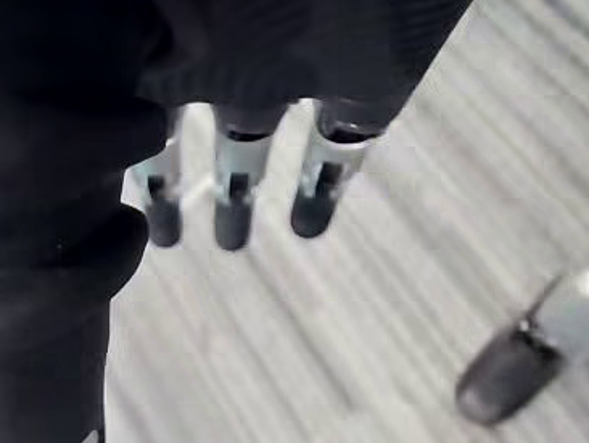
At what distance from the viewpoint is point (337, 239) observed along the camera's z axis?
2.176 ft

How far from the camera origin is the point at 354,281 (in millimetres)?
642

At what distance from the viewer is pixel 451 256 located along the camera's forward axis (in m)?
0.615

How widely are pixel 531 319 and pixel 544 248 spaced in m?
0.084

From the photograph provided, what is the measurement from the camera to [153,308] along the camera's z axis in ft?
2.406

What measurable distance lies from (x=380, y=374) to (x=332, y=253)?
0.547 ft

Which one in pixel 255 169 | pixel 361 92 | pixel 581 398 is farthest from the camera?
pixel 581 398

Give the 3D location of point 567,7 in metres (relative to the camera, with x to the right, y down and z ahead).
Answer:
(0.305, -0.238, 0.646)

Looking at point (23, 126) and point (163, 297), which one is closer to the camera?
point (23, 126)

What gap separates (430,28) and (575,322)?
44.7 centimetres

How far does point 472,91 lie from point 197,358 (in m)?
0.502

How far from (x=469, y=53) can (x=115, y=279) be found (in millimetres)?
681

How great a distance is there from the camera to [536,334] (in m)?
0.553

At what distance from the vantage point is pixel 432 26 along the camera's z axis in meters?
0.096

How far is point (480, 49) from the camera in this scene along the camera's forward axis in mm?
666

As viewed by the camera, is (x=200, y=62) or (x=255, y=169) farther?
(x=255, y=169)

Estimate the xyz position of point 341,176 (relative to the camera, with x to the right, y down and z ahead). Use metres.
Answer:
(0.016, -0.015, 0.176)

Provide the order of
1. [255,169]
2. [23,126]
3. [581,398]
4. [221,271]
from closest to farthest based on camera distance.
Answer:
[23,126] → [255,169] → [581,398] → [221,271]

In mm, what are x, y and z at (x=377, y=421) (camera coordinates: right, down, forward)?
(103, 247, 593)

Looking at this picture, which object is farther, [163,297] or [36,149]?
[163,297]

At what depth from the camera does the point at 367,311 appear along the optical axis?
0.628m

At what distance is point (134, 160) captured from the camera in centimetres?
6.0

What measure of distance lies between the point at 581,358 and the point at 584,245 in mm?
121
